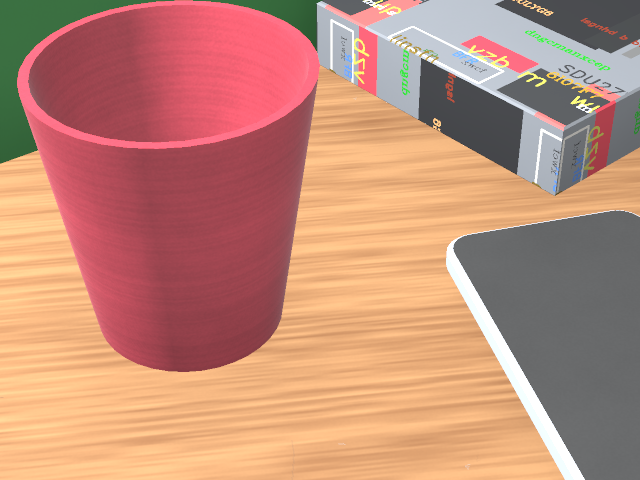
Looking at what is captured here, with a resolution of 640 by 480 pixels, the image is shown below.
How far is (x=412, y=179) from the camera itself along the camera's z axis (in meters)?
0.46

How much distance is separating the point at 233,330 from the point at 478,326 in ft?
0.26

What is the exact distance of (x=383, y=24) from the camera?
1.627 ft

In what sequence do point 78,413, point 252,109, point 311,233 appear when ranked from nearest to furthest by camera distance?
1. point 78,413
2. point 252,109
3. point 311,233

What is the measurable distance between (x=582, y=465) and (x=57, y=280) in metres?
0.18

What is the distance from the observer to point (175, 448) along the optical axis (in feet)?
1.16

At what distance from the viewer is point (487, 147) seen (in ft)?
1.53

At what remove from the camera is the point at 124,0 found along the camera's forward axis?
468mm

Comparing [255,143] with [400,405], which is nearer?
[255,143]

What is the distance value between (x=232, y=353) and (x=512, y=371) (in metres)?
0.08

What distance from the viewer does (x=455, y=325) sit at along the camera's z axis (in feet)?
1.29

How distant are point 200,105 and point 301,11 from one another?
0.466ft

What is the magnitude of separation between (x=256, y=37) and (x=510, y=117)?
0.380 ft

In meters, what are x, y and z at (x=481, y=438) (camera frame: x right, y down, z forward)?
(0.046, 0.056, 0.355)

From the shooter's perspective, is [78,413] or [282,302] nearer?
[78,413]

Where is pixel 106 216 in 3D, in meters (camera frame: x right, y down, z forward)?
(-0.057, -0.006, 0.337)

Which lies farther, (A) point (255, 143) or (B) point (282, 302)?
(B) point (282, 302)

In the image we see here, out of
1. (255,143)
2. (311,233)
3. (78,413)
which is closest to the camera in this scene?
(255,143)

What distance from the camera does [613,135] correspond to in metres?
0.46

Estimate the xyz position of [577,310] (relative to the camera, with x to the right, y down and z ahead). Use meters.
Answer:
(0.079, 0.022, 0.387)

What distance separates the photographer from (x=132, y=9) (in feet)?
1.24

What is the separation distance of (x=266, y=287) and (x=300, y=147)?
0.05 meters

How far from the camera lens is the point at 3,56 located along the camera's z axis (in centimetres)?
44.9
